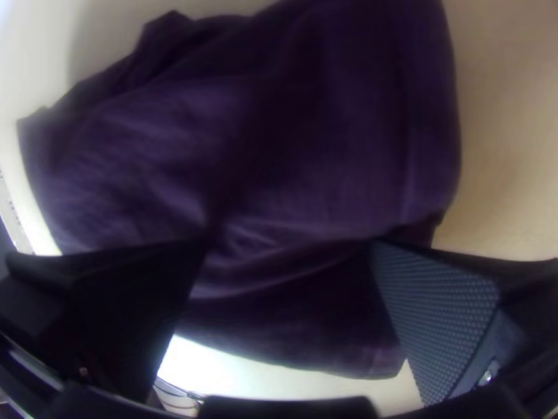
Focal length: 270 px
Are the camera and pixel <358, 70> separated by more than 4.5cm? Yes.
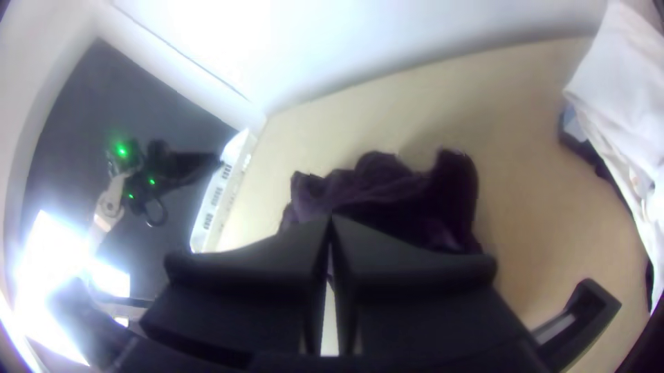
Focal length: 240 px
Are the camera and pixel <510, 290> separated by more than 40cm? No.
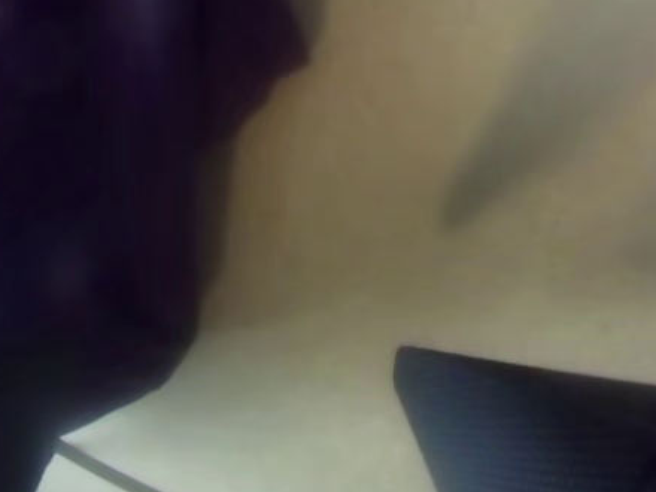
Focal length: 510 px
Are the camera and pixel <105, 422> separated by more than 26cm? No.
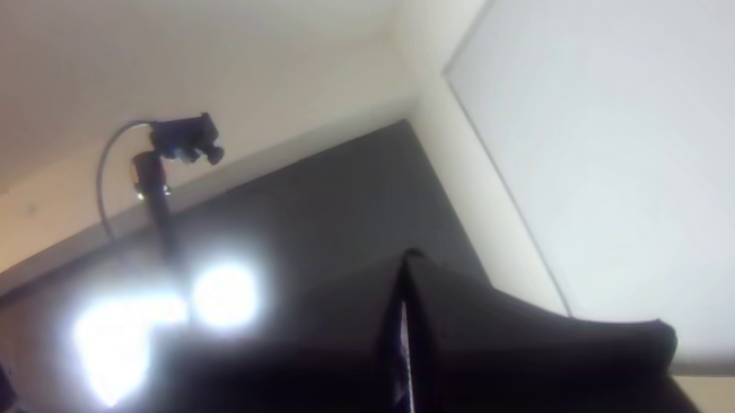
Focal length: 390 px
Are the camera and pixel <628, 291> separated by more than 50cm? Yes.
